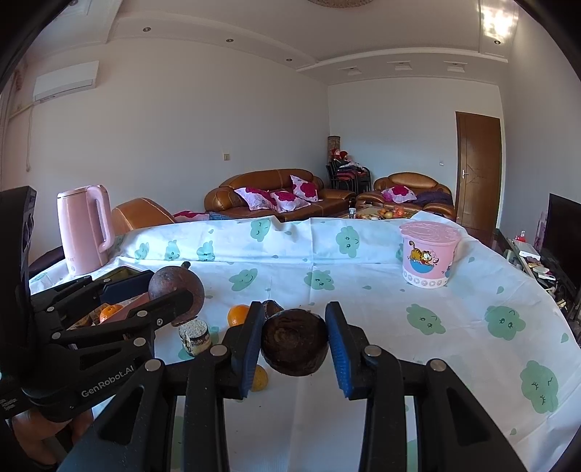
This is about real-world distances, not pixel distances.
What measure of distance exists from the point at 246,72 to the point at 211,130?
1167 millimetres

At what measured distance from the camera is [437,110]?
107.18 inches

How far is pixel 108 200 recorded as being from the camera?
0.396m

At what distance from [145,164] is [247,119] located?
155.5 centimetres

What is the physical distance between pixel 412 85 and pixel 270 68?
2.550 meters

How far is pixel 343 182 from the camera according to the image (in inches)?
146.99

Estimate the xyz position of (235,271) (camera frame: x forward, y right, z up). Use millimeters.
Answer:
(390, -103, -37)

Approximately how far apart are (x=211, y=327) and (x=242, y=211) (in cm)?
204.6

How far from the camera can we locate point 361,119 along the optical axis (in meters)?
3.674

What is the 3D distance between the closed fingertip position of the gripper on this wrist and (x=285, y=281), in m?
0.220

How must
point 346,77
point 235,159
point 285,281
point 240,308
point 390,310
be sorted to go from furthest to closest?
point 346,77 → point 235,159 → point 285,281 → point 390,310 → point 240,308

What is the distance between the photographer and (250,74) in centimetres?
250.2

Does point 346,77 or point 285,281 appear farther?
point 346,77

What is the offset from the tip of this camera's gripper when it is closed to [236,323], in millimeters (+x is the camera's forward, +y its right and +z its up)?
(97, -63, -43)

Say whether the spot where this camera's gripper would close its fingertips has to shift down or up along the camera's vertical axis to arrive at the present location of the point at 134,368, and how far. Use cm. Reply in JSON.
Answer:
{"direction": "down", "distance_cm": 1.9}

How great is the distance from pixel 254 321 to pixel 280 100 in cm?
386.8

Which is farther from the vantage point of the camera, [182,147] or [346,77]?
[346,77]

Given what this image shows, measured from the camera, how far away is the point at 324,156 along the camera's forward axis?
13.466 ft

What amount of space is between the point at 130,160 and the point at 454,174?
4.636 metres

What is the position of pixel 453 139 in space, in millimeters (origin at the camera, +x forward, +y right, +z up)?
(2741, 2754, 1892)

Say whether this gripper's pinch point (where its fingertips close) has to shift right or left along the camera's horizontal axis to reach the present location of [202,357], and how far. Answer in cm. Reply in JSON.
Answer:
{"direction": "left", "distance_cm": 3.5}

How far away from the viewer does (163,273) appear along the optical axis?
0.506 ft

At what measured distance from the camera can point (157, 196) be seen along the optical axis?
6.769 feet

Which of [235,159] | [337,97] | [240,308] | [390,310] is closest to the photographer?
[240,308]

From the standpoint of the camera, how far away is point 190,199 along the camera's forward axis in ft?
7.848

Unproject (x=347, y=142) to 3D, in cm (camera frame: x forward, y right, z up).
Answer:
(400.9, 109.0, 216.5)

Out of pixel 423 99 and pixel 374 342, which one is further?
pixel 423 99
